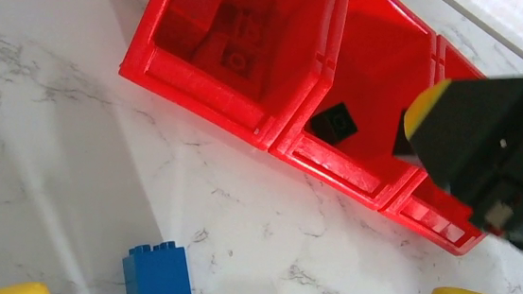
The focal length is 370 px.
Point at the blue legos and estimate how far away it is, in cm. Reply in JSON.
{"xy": [158, 281], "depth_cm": 21.6}
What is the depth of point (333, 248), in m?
0.329
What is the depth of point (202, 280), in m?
0.263
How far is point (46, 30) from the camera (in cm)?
25.2
